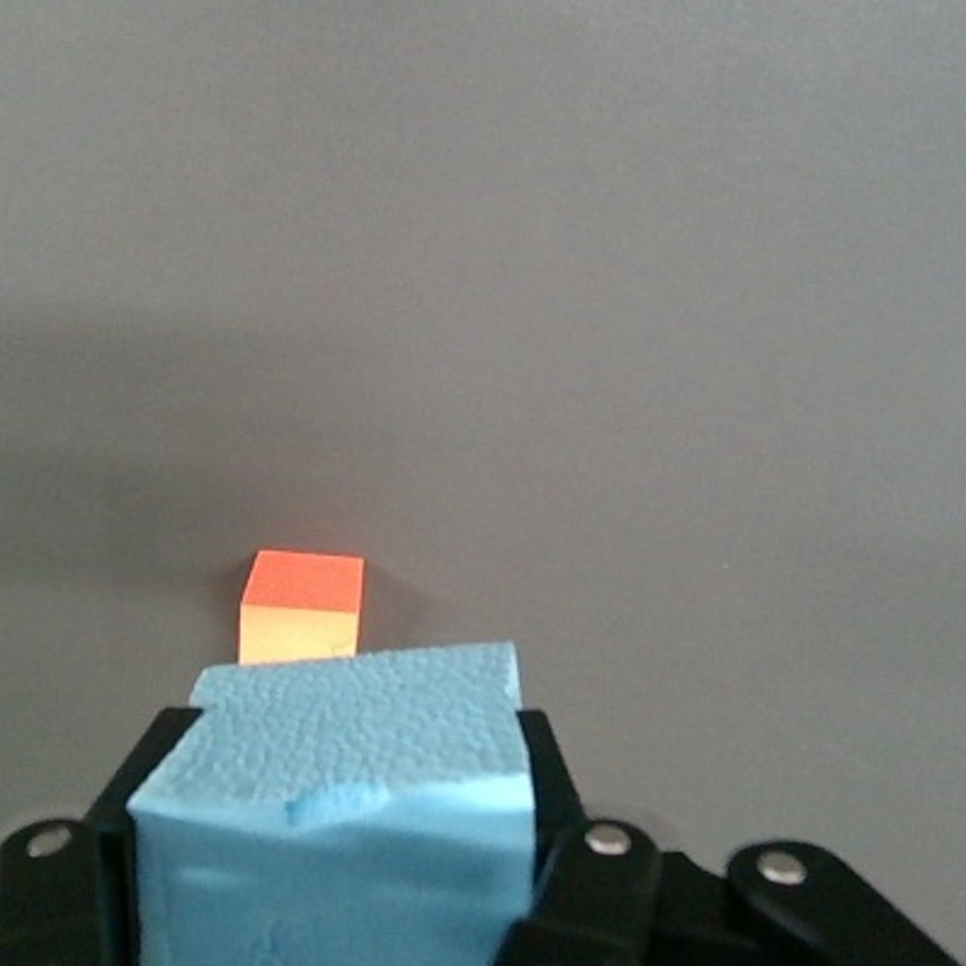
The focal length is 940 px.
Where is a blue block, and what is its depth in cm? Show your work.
Location: (341, 824)
Endpoints: (140, 854), (532, 825)
Size in pixels = sqrt((532 - 140)^2 + (854 - 825)^2) = 393 px
Physical size: about 5.0 cm
Depth = focal length * physical size / size in pixels = 940 * 5.0 / 393 = 12.0 cm
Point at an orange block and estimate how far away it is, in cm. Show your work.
Location: (304, 605)
Endpoints: (241, 605), (360, 613)
Size in pixels = sqrt((360 - 241)^2 + (613 - 605)^2) = 119 px
Physical size: about 6.1 cm
Depth = focal length * physical size / size in pixels = 940 * 6.1 / 119 = 48.2 cm
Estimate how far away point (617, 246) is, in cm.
47.5
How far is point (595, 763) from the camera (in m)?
0.583
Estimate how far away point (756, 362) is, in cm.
49.4
